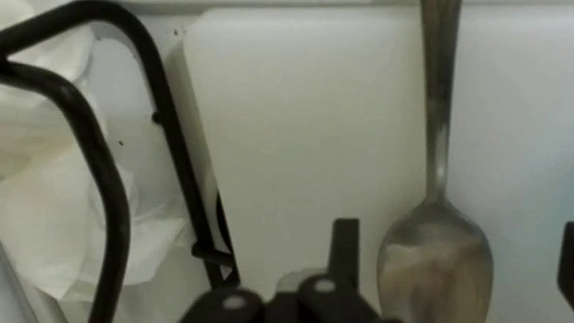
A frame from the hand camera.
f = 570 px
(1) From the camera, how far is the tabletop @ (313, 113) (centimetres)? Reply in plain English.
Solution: Seen from the camera, the tabletop @ (313, 113) lies at a depth of 18.6 centimetres.
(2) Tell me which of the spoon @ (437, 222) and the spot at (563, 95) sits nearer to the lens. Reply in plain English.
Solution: Comparing how far the spoon @ (437, 222) and the spot at (563, 95) are from the camera, the nearer is the spot at (563, 95).
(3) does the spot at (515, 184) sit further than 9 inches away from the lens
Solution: No
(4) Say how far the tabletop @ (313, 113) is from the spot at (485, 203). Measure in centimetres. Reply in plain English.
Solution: From the tabletop @ (313, 113) to the spot at (485, 203) it is 6.6 centimetres.
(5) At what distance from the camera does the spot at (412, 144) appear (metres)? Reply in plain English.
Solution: From the viewpoint of this photo, the spot at (412, 144) is 0.182 metres away.
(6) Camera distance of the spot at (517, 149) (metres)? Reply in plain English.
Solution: The camera sees the spot at (517, 149) at a depth of 0.173 metres.
